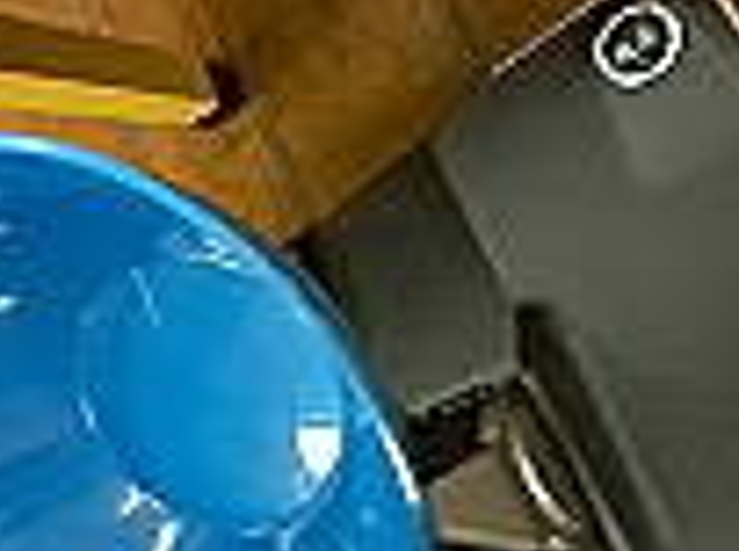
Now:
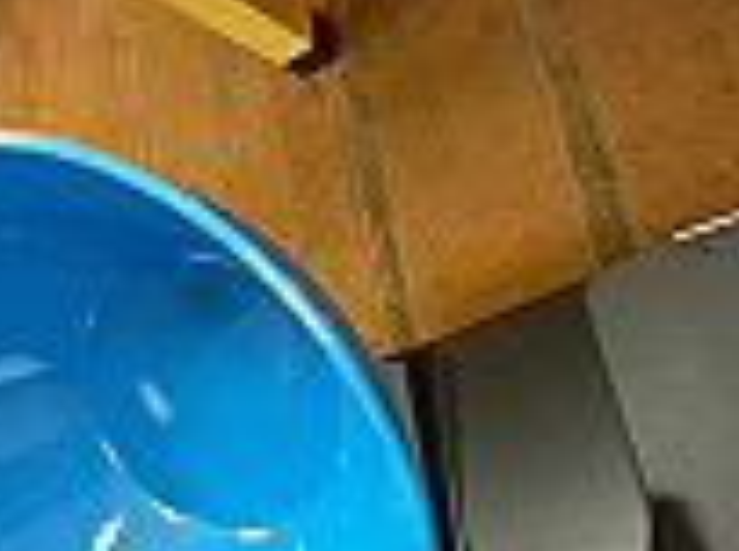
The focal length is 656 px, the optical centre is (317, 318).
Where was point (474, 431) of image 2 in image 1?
[367, 295]
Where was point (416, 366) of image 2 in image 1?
[307, 252]
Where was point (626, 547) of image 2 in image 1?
[500, 359]
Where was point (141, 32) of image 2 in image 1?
out of view
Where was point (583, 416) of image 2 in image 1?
[453, 257]
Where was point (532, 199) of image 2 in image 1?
[386, 67]
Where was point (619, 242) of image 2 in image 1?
[471, 91]
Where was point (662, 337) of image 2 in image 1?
[499, 167]
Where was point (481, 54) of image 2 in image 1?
out of view
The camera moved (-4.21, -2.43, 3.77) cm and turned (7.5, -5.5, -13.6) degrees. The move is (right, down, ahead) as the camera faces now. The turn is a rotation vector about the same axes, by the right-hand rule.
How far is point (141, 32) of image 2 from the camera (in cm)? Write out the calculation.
Same point in image 1: out of view, so can't triangulate
Depth by eye ≈ 159.4 cm
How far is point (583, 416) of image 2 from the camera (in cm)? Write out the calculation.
Same point in image 1: (453, 257)
Lens distortion: small
Corrected for the turn = (453, 257) rotated by (-7.5, 5.5, 13.6) degrees = (520, 384)
Shift in x = 520 − 583 = -63 px
Pixels from centre = 520 − 317 = 203 px
Depth = (focal length × move right − pixels from centre × move ahead) ÷ shift = (656 × (-4.21) − 203 × 3.77) ÷ (-63) = (-2761.76 − 765.31) ÷ (-63) = -3527.07 ÷ (-63) = 56.0 cm
